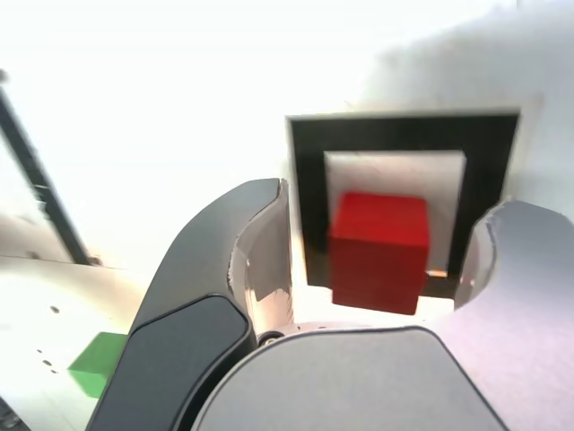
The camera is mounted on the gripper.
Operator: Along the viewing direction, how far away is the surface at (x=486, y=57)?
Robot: About 131 mm
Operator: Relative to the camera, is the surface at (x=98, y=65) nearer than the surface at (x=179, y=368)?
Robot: No
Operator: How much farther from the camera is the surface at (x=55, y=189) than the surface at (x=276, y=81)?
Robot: About 78 mm
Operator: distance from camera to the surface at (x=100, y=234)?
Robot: About 247 mm
